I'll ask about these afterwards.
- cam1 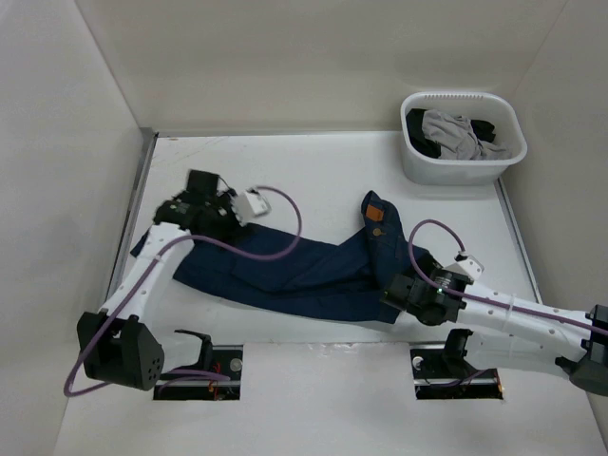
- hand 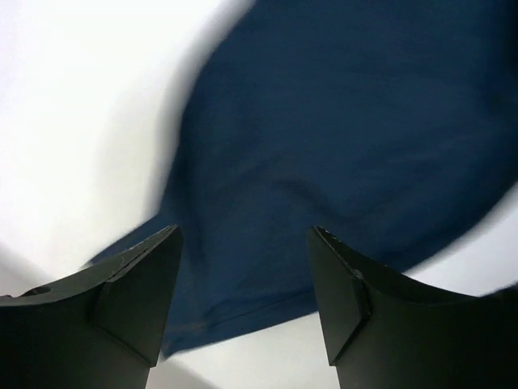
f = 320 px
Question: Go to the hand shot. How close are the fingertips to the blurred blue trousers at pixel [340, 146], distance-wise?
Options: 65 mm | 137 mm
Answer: 137 mm

